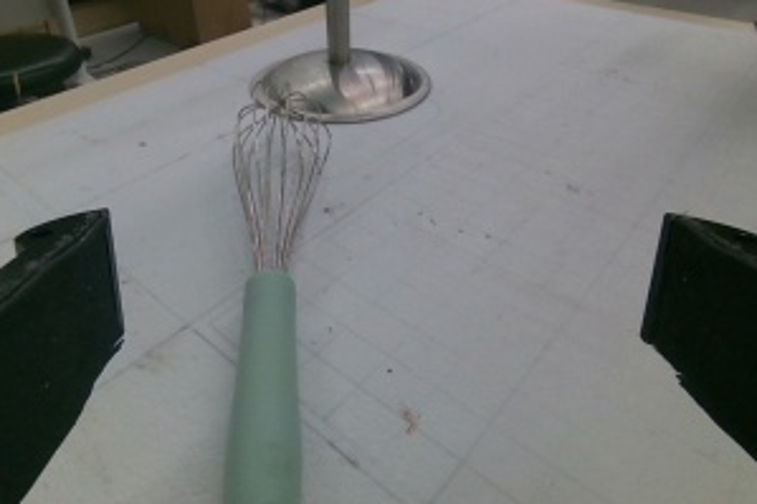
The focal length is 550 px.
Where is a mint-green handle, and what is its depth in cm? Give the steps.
Location: (264, 416)
Opposite edges: (236, 388), (297, 388)
Size in pixels = 297 − 236 = 61 px
True size ≈ 2.2 cm
Distance = focal length × true size ÷ size in pixels = 550 × 2.2 ÷ 61 = 19.8 cm
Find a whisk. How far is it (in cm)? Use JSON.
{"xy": [279, 140], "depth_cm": 38.8}
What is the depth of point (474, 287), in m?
0.264
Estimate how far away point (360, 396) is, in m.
0.216
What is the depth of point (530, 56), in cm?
50.2
